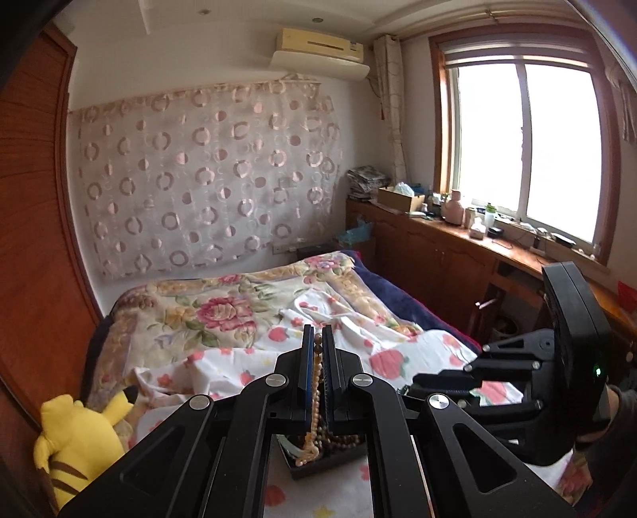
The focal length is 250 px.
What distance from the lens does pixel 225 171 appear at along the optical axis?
171.9 centimetres

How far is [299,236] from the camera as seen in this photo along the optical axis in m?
2.206

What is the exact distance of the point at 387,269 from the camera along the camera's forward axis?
6.445ft

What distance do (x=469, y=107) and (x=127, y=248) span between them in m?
2.974

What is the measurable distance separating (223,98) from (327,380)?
2078 mm

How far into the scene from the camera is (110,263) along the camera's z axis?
1492 millimetres

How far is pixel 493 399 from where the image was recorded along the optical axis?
329 mm

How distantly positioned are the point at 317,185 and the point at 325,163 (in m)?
0.215

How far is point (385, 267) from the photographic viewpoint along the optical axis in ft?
6.506

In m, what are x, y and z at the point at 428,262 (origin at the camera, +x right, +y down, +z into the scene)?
(0.764, -0.058, 1.569)

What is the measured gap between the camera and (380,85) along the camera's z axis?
1.745 m

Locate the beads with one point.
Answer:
(317,383)

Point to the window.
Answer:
(522, 148)

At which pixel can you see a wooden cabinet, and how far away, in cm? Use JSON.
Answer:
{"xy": [438, 255], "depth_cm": 148.2}

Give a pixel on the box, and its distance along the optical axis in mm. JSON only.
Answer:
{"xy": [319, 464], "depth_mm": 235}

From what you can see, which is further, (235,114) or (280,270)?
(235,114)

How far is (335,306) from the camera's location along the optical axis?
3.590 feet

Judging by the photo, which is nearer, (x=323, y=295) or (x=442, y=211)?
(x=323, y=295)

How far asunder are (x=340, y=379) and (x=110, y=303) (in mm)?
2381

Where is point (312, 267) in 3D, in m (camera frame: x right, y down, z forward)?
(-0.031, -0.021, 1.427)

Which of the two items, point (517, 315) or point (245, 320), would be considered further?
point (517, 315)

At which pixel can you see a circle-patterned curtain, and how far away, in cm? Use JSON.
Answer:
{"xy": [207, 175], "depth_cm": 166.2}
